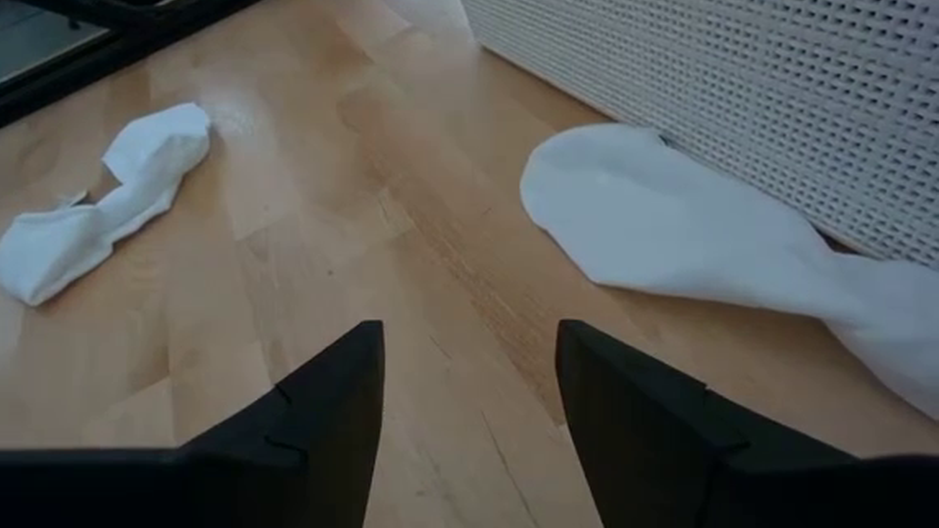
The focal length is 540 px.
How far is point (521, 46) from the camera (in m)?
0.30
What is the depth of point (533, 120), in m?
0.28
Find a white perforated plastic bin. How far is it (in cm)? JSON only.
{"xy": [759, 51], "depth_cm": 17.4}
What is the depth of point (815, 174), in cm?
18.0
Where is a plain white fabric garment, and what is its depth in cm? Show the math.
Pixel: (56, 241)
Edges: (3, 287), (206, 117)
Size in pixels = √((206 − 3)² + (287 − 117)²) = 265 px
Real size ≈ 16.2 cm
Distance from the camera = focal length × real size ÷ size in pixels = 540 × 16.2 ÷ 265 = 33.0 cm
